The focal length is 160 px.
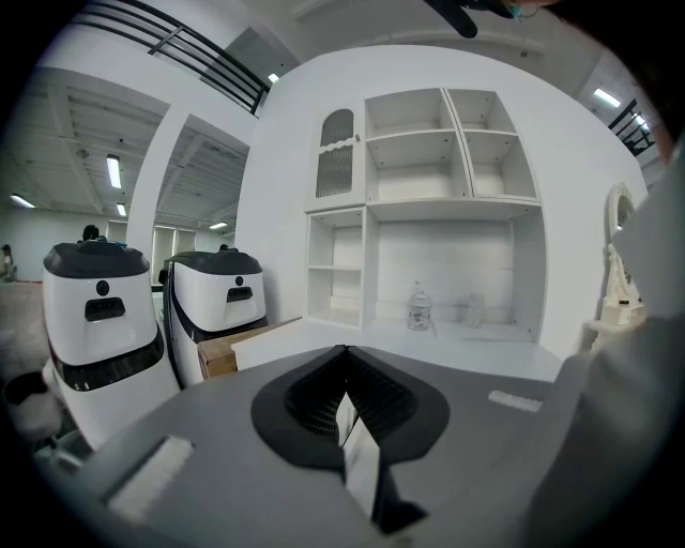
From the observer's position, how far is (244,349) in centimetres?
40.4

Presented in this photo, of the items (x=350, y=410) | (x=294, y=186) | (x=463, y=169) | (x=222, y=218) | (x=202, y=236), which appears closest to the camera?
(x=350, y=410)

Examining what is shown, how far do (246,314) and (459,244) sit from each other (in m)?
1.16

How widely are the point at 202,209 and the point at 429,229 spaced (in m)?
4.96

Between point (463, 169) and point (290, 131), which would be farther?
point (290, 131)

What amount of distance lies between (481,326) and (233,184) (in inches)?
142.67

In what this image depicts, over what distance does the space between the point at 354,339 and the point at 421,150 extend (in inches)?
33.78

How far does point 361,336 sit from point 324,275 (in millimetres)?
378

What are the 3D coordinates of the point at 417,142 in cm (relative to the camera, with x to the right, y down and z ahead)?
(31.1, -55.6, 55.5)

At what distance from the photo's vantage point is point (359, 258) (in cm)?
86.3

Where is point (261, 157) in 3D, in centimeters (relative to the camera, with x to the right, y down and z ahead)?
(-78.6, -106.4, 122.9)

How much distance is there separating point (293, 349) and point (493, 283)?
0.87 metres

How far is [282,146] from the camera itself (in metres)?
1.11

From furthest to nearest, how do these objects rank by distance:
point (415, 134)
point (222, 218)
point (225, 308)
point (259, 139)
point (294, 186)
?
point (222, 218)
point (259, 139)
point (294, 186)
point (225, 308)
point (415, 134)

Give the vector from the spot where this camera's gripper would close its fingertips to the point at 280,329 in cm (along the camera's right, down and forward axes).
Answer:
(-26.0, 17.2, 47.5)

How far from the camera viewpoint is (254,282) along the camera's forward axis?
0.87 m

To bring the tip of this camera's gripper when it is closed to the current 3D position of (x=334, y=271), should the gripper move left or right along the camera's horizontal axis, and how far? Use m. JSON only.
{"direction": "left", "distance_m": 0.071}

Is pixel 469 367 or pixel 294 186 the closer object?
pixel 469 367

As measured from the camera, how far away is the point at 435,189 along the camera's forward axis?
69.3 cm

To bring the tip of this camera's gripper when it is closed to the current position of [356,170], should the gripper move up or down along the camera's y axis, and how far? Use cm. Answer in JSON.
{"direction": "up", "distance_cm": 46.2}

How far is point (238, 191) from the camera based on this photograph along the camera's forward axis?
2598mm

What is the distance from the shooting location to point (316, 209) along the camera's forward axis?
67.2 cm

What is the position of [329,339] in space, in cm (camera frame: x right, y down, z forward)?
(-5.7, 23.7, 53.0)

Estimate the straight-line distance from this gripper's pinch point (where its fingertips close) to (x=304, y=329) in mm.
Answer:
553

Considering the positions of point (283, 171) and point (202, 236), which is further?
point (202, 236)

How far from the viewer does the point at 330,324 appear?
66.4 centimetres

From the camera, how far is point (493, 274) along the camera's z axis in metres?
0.59
